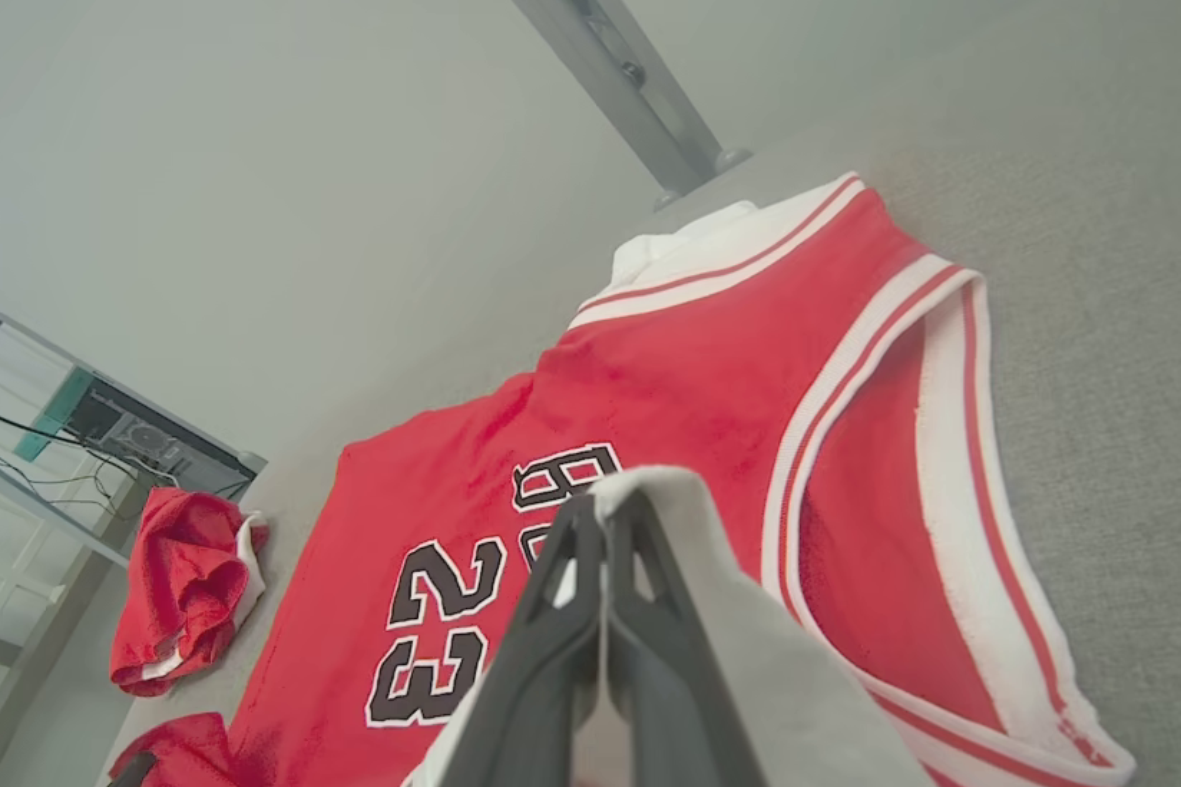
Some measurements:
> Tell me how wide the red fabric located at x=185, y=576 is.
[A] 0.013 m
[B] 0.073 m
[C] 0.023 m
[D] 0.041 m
B
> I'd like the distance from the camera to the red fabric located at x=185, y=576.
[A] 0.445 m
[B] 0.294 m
A
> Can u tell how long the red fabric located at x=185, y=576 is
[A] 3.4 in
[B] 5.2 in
B
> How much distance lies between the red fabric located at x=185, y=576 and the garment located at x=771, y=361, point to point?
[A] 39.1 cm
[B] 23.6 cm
A
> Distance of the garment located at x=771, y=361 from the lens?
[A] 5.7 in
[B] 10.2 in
B
